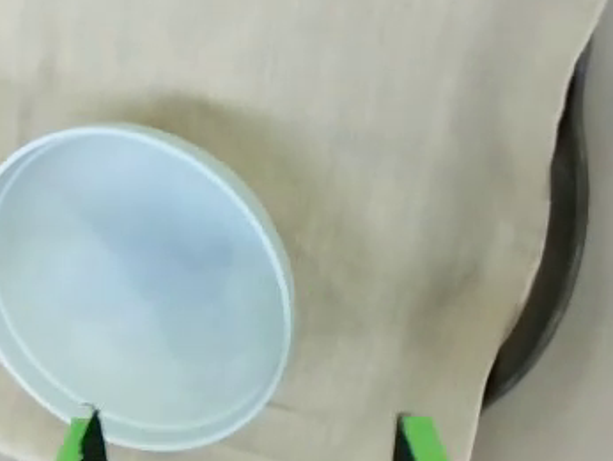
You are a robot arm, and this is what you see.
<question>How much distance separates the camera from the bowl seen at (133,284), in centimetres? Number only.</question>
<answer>24.0</answer>
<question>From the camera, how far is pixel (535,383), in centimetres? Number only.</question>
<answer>24.3</answer>
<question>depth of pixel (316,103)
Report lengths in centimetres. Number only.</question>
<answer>21.5</answer>
